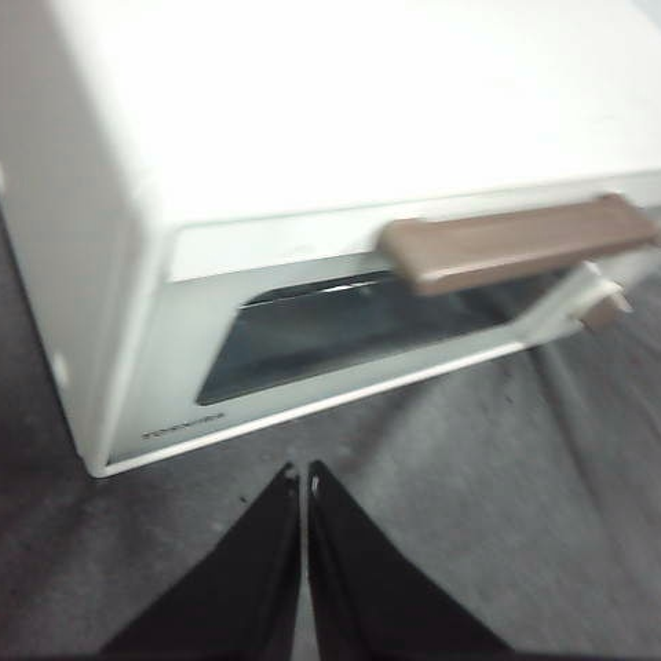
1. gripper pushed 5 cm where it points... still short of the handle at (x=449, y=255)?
yes
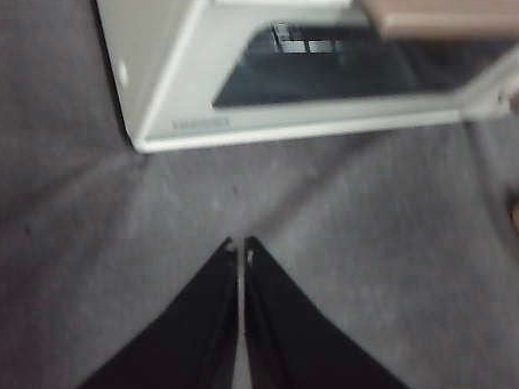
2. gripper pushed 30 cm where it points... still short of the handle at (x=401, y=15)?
no
